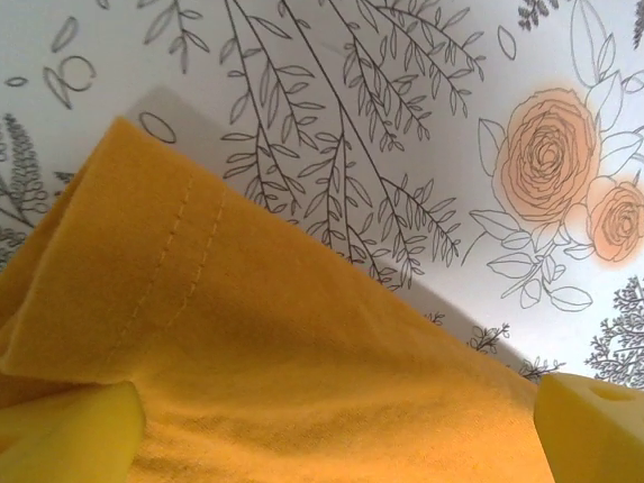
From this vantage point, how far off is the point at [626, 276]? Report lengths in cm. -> About 15 cm from the camera.
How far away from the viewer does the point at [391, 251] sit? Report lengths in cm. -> Looks like 11 cm.
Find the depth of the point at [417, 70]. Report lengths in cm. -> Approximately 11 cm.
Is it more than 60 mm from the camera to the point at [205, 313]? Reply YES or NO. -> YES
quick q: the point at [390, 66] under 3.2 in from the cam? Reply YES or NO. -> NO
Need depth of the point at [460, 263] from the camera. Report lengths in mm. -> I'd say 122 mm.
